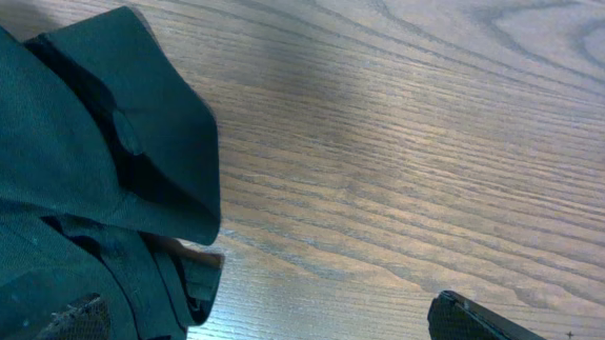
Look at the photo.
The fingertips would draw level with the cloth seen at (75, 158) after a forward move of five inches.
